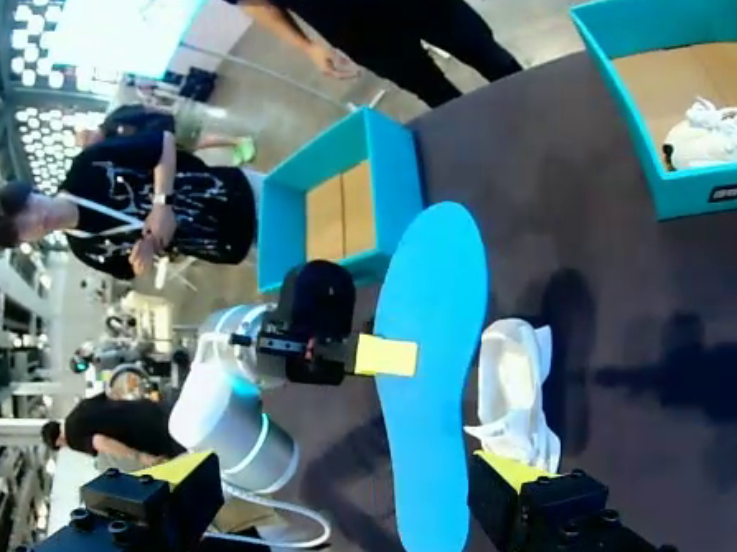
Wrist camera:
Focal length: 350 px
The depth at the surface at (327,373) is 27.8 cm.
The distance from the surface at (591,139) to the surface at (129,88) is 722.5 cm.
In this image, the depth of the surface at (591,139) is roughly 43.9 cm.
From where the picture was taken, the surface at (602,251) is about 41.9 cm away.
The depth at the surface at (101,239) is 78.0 cm.
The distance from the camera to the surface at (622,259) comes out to 39.6 cm.
